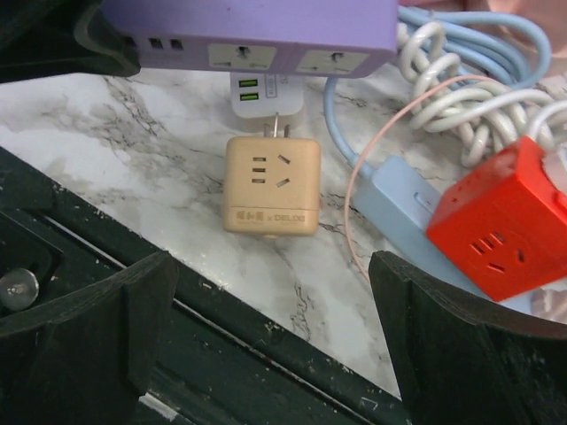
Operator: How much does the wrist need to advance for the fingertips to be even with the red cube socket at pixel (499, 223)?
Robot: ~0.024 m
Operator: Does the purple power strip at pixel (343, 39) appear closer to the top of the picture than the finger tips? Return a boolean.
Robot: true
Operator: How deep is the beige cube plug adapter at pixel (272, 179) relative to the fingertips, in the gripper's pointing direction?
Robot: ~0.064 m
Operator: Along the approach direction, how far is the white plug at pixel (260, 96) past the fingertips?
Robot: ~0.129 m
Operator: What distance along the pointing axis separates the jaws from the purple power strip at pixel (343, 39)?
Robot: ~0.090 m
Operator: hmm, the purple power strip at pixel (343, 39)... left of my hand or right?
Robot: right
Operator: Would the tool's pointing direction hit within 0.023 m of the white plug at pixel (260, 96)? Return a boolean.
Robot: true
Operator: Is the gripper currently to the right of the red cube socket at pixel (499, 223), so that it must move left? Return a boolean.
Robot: false
